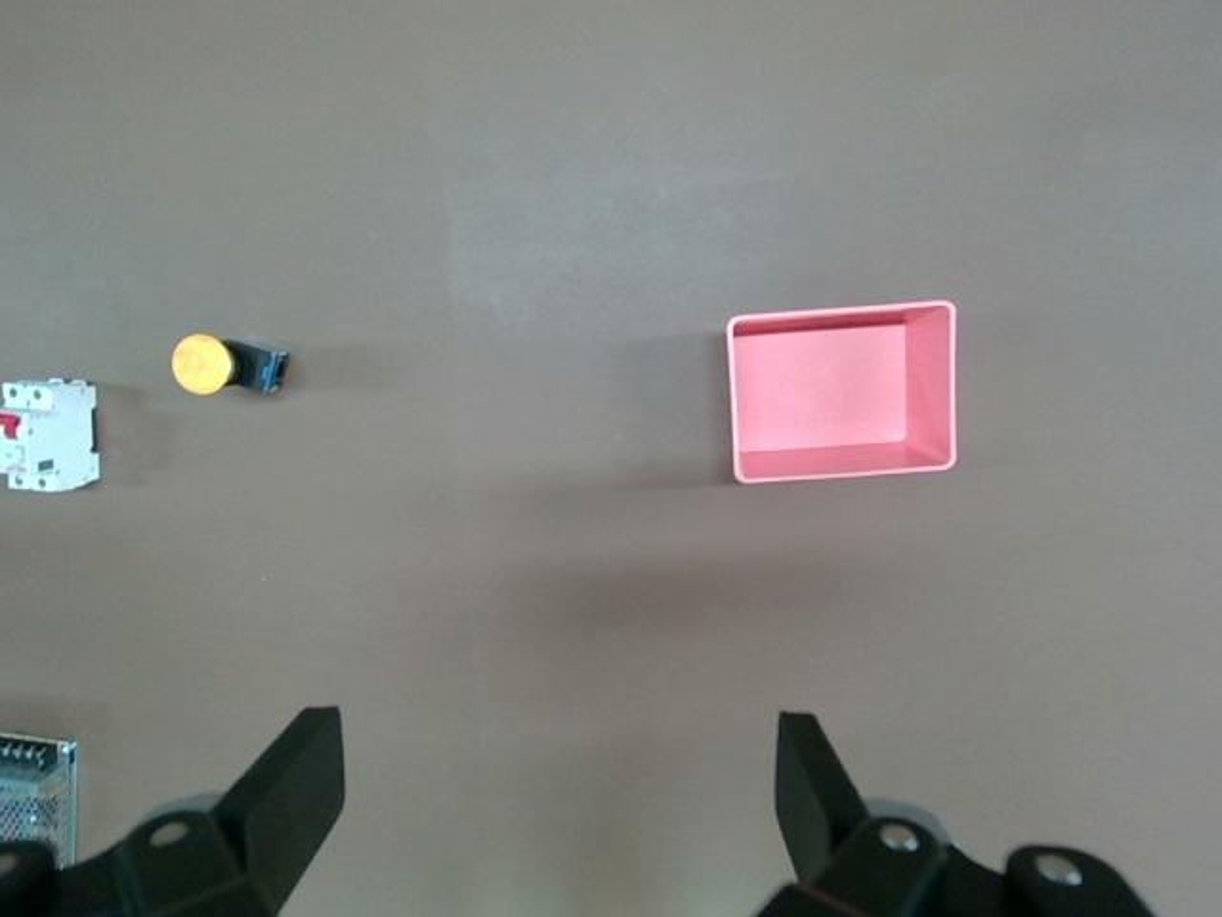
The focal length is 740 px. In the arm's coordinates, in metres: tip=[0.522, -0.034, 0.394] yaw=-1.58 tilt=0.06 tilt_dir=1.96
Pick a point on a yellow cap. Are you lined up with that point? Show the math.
Yellow cap: pixel (201, 362)
Going straight down, the gripper lands at: (623, 468)
Gap right in the picture: about -0.271 m
Gap up in the picture: about 0.083 m
Picture right, in the arm's axes = (cos(yaw), sin(yaw)) = (cos(-1.58), sin(-1.58)) = (-0.009, -1.000)
Picture up, in the arm's axes = (-sin(yaw), cos(yaw)) = (1.000, -0.009)
Move = gap right * picture right + gap up * picture up = -0.271 * (-0.009, -1.000) + 0.083 * (1.000, -0.009) = (0.085, 0.270) m
Target = tip + move = (0.522, -0.034) + (0.085, 0.270) = (0.607, 0.236) m
Distance to move = sqrt(0.085^2 + 0.270^2) = 0.283 m
Lined up (within 0.02 m)? 0.283 >= 0.02, so no
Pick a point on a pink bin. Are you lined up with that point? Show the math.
Pink bin: pixel (842, 392)
Going straight down, the gripper lands at: (623, 468)
Gap right in the picture: about 0.161 m
Gap up in the picture: about 0.056 m
Picture right, in the arm's axes = (cos(yaw), sin(yaw)) = (cos(-1.58), sin(-1.58)) = (-0.009, -1.000)
Picture up, in the arm's axes = (-sin(yaw), cos(yaw)) = (1.000, -0.009)
Move = gap right * picture right + gap up * picture up = 0.161 * (-0.009, -1.000) + 0.056 * (1.000, -0.009) = (0.055, -0.162) m
Target = tip + move = (0.522, -0.034) + (0.055, -0.162) = (0.577, -0.196) m
Distance to move = sqrt(0.055^2 + (-0.162)^2) = 0.171 m
Lined up (within 0.02 m)? 0.171 >= 0.02, so no
